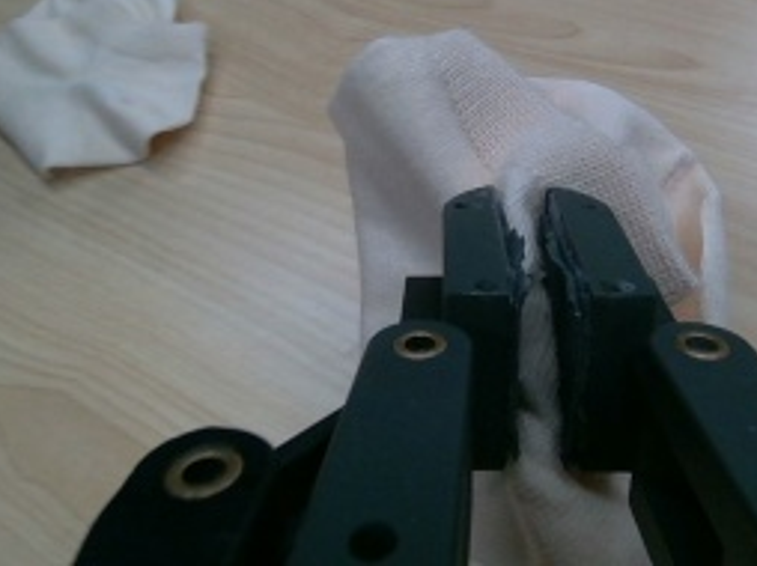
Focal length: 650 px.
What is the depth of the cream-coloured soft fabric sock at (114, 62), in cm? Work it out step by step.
Real size: about 7.9 cm
Edge pixels: (0, 133), (178, 24)
Apparent size = sqrt((178 - 0)^2 + (133 - 24)^2) = 209 px
Distance = focal length * real size / apparent size = 650 * 7.9 / 209 = 24.6 cm
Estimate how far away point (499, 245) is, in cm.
8.6
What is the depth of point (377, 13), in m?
0.28
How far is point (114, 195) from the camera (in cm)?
23.1
